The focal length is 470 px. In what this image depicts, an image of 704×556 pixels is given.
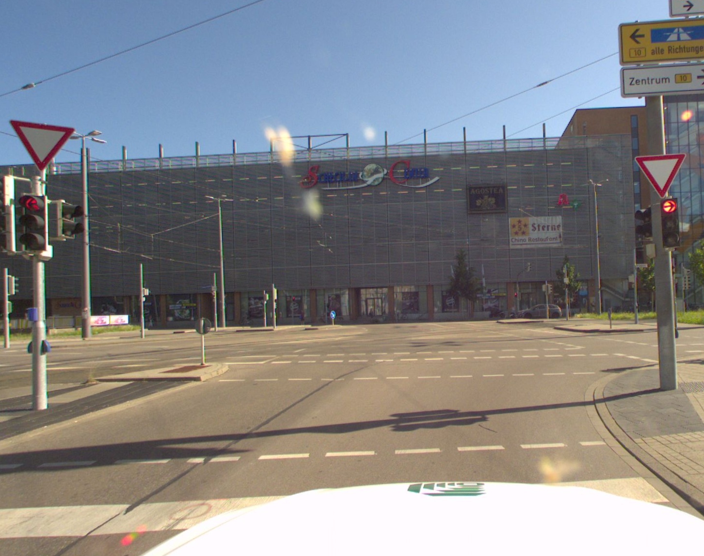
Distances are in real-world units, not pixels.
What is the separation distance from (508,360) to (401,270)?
51297 mm

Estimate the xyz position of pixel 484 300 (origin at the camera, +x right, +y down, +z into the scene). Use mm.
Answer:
(17928, 2985, 60697)

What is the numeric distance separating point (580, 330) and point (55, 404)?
2051cm

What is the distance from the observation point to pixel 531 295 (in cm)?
6120

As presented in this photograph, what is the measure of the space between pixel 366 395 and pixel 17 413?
5.10m

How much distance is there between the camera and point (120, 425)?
22.3ft

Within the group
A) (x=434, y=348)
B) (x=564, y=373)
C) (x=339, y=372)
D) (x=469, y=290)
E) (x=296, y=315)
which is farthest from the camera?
(x=296, y=315)

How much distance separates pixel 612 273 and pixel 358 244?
111 ft

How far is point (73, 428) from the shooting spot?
22.0ft

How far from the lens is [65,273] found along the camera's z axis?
74.6 meters

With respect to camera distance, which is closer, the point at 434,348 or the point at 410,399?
the point at 410,399

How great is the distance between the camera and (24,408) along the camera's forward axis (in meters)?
8.18

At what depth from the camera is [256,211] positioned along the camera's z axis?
69464 mm

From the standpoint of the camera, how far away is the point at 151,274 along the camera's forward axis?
72.0m

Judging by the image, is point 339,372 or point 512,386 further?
point 339,372

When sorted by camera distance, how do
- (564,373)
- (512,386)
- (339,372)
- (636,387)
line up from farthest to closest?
(339,372), (564,373), (512,386), (636,387)

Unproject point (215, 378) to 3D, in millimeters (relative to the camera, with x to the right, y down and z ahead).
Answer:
(-2811, 2164, 10797)

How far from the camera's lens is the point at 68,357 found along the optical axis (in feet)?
60.4

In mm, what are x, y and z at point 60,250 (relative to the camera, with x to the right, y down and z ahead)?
(-39466, -3518, 75181)

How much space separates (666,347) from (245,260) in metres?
60.3

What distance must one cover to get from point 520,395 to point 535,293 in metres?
58.2

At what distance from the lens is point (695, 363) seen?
9537 mm

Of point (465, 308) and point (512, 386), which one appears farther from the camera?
point (465, 308)
